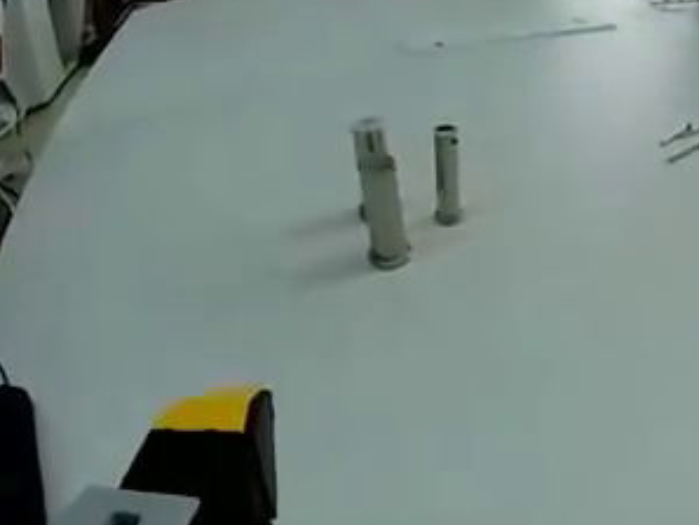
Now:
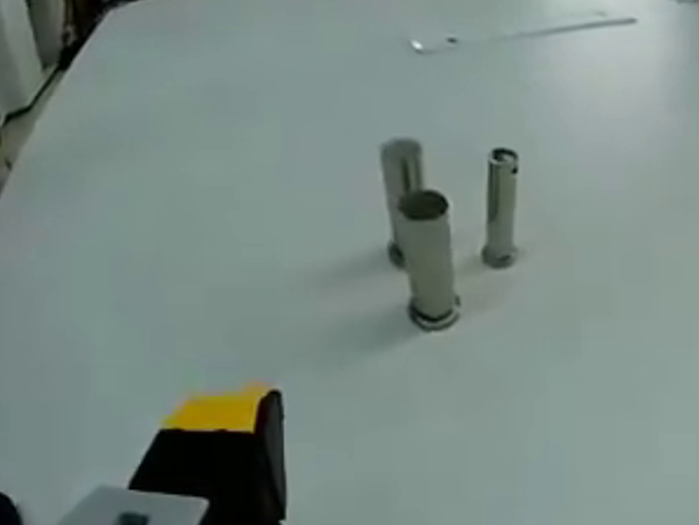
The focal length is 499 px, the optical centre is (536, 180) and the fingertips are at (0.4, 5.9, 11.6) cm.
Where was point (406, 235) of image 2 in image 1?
[362, 187]
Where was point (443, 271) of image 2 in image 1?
[393, 220]
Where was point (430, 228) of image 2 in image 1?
[380, 182]
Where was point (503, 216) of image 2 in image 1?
[449, 181]
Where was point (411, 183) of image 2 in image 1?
[375, 153]
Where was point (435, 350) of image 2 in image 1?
[386, 287]
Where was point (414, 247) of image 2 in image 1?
[368, 196]
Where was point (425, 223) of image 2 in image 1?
[375, 177]
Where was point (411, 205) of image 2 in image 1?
[367, 163]
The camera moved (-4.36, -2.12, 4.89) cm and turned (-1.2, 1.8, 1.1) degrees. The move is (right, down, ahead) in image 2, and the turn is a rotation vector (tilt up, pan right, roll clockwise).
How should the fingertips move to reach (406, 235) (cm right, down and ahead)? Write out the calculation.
In image 1: (362, 187)
Lens distortion: too large to triangulate
Estimated depth ≈ 18.7 cm
Right of the camera = (x − centre x) × depth / focal length = (406 − 536) × 18.7 / 499 = -4.9 cm
Down from the camera = (y − centre y) × depth / focal length = (235 − 180) × 18.7 / 499 = 2.1 cm
From the fingertips = (right, down, depth) − fingertips = (-4.9, 2.1, 18.7) − (0.4, 5.9, 11.6) = (-5.3, -3.8, 7.1) cm
Between the fingers? no
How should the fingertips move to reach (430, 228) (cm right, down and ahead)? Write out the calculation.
In image 1: (380, 182)
Lens distortion: too large to triangulate
Estimated depth ≈ 18.4 cm
Right of the camera = (x − centre x) × depth / focal length = (430 − 536) × 18.4 / 499 = -3.9 cm
Down from the camera = (y − centre y) × depth / focal length = (228 − 180) × 18.4 / 499 = 1.8 cm
From the fingertips = (right, down, depth) − fingertips = (-3.9, 1.8, 18.4) − (0.4, 5.9, 11.6) = (-4.3, -4.1, 6.8) cm
Between the fingers? no
